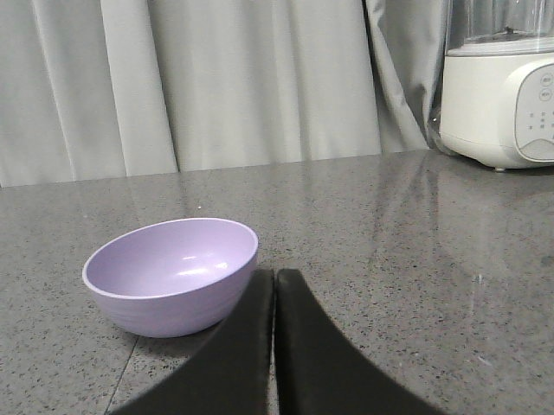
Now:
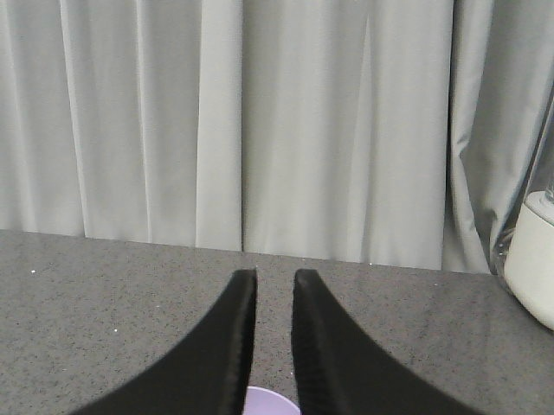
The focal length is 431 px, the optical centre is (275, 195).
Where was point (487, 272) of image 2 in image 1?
[425, 147]
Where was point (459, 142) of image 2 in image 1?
[375, 10]
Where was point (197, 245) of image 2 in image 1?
[128, 173]
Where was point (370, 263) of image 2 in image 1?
[312, 159]
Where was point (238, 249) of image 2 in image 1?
[174, 170]
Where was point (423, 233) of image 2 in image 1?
[358, 117]
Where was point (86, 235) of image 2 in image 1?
[3, 185]
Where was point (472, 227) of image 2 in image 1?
[403, 102]
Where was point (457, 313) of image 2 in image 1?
[401, 174]
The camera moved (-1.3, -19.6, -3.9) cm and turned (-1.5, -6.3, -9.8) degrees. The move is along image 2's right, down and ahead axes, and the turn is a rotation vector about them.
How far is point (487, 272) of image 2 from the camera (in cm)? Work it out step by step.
Same point in image 1: (425, 147)
Lens distortion: small
Corrected for the turn = (425, 147) rotated by (1.5, 6.3, 9.8) degrees = (488, 165)
Shift in y = 165 - 272 = -107 px
Pixels from centre = 165 - 195 = -30 px
Depth = (focal length · move down - pixels from centre · move ahead) / shift = (431 · (-19.6) - (-30) · (-3.9)) / (-107) = (-8447.6 - 117) / (-107) = -8564.6 / (-107) = 80.0 cm
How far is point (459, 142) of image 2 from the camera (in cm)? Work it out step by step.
Same point in image 1: (375, 10)
Lens distortion: small
Corrected for the turn = (375, 10) rotated by (1.5, 6.3, 9.8) degrees = (461, 14)
Shift in y = 14 - 142 = -128 px
Pixels from centre = 14 - 195 = -181 px
Depth = (focal length · move down - pixels from centre · move ahead) / shift = (431 · (-19.6) - (-181) · (-3.9)) / (-128) = (-8447.6 - 705.9) / (-128) = -9153.5 / (-128) = 71.5 cm
